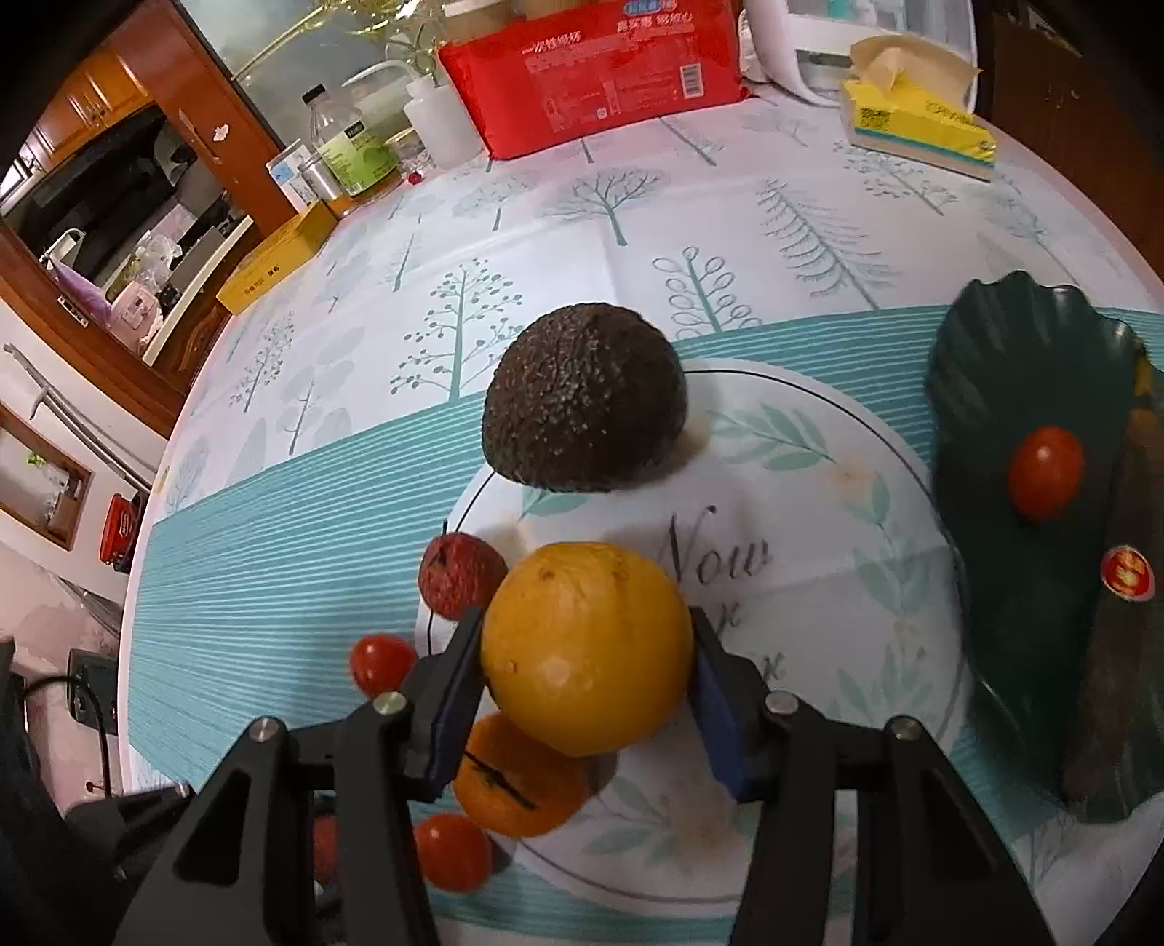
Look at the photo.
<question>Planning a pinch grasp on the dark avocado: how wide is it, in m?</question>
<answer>0.061 m</answer>
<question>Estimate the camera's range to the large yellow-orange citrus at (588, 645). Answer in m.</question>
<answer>0.083 m</answer>
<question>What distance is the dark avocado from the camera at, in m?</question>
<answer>0.115 m</answer>
